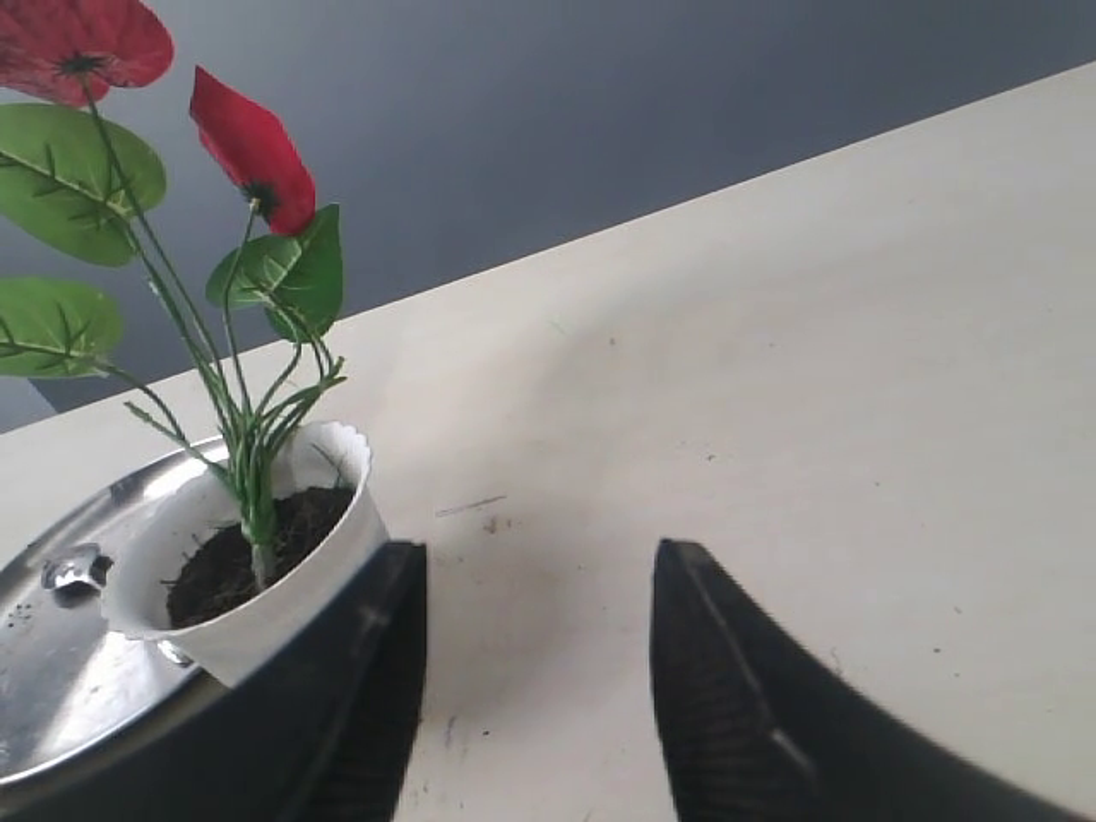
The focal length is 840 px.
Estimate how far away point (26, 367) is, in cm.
44.6
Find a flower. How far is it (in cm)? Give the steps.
Location: (245, 137)
Opposite edges: (224, 169), (280, 124)
Size in pixels = √((280 − 224)² + (169 − 124)²) = 72 px
True size ≈ 4.2 cm
Distance from the camera = focal length × true size ÷ size in pixels = 840 × 4.2 ÷ 72 = 49.0 cm
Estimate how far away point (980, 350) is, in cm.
39.8
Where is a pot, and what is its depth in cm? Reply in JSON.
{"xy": [326, 454], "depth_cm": 40.2}
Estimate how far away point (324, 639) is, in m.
0.09
